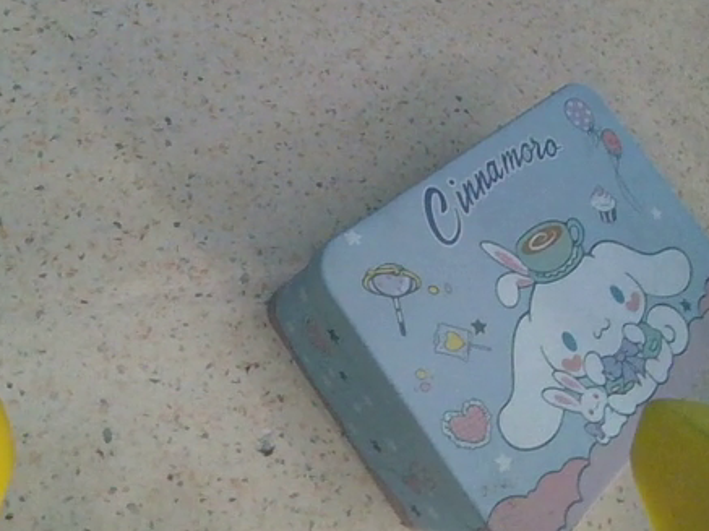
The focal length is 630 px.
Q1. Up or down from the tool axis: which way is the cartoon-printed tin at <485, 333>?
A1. Down.

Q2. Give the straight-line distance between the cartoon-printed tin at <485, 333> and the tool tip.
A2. 15.2cm.

